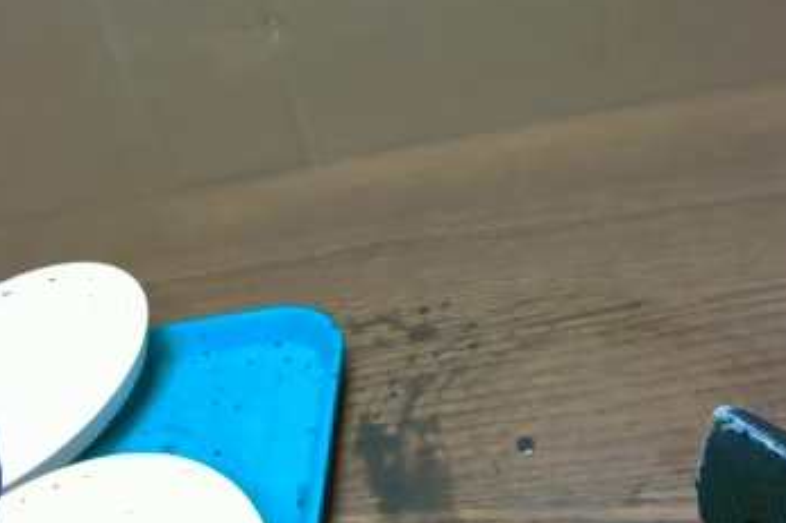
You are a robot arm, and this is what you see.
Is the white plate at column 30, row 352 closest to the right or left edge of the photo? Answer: left
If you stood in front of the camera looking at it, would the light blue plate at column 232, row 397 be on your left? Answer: no
